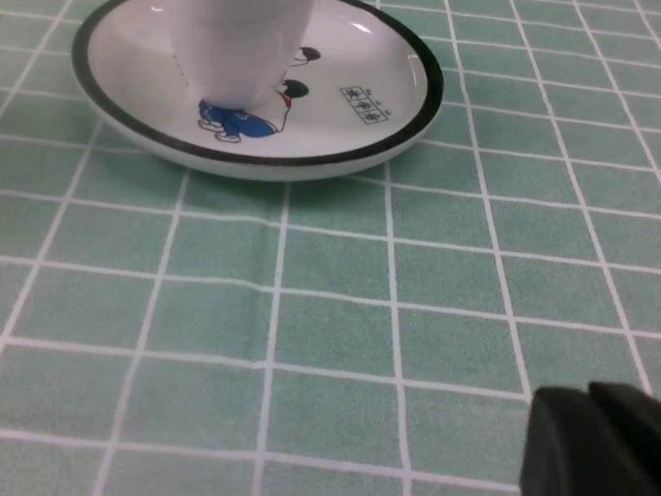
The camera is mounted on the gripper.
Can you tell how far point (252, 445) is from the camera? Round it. About 25cm.
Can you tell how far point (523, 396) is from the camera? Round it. About 28cm.
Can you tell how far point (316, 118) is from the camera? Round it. About 39cm.
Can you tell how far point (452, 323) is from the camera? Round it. About 31cm.
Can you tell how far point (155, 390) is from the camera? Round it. About 26cm.
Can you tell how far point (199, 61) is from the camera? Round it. About 36cm.
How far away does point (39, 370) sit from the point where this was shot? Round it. About 26cm.
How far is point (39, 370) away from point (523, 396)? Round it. About 18cm.
